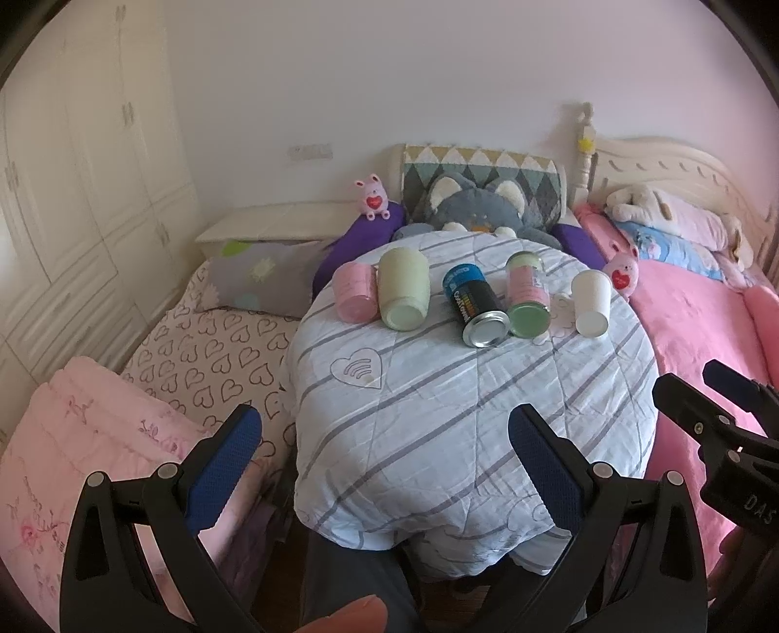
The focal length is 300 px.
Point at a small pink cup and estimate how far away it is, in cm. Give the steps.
Pixel: (355, 291)
Endpoints: (352, 262), (358, 322)
Size in pixels = √((358 - 352)² + (322 - 262)²) = 60 px
Physical size ≈ 8.7 cm
Depth = focal length × physical size / size in pixels = 300 × 8.7 / 60 = 43.5 cm
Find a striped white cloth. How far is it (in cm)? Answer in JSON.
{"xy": [404, 449], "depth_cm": 28.0}
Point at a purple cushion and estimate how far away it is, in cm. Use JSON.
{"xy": [363, 236], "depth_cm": 94.3}
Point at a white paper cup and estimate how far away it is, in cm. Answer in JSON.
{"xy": [590, 287], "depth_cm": 36.2}
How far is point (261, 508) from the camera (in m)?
0.561
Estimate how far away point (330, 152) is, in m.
1.325
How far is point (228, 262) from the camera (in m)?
1.194
